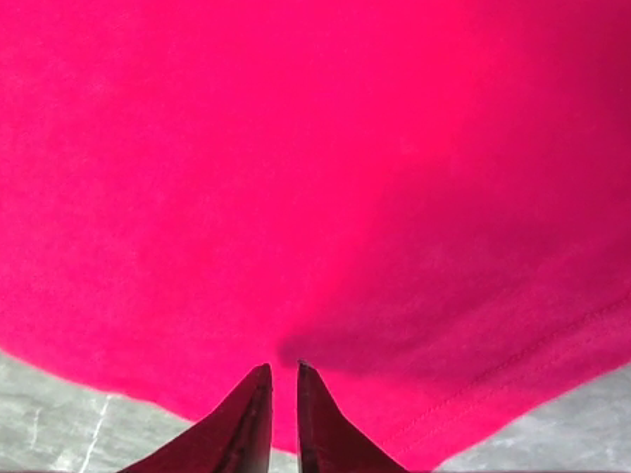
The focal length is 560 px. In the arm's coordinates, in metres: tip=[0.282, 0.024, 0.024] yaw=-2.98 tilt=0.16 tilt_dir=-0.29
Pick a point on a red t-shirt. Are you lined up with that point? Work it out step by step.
Red t-shirt: at (292, 144)
Where the gripper would land: (290, 343)
Gap right in the image ≈ 0.001 m
Gap up in the image ≈ 0.062 m
Image right, in the arm's axes = (cos(yaw), sin(yaw)) = (cos(-2.98), sin(-2.98)) = (-0.987, -0.161)
Image up, in the arm's axes = (-sin(yaw), cos(yaw)) = (0.161, -0.987)
Move = gap right · image right + gap up · image up = 0.001 · (-0.987, -0.161) + 0.062 · (0.161, -0.987) = (0.009, -0.061) m
Target = tip + move = (0.282, 0.024) + (0.009, -0.061) = (0.291, -0.037) m
Distance to move = √(0.009² + (-0.061)²) = 0.062 m
Lined up (within 0.02 m)? 0.062 ≥ 0.02, so no
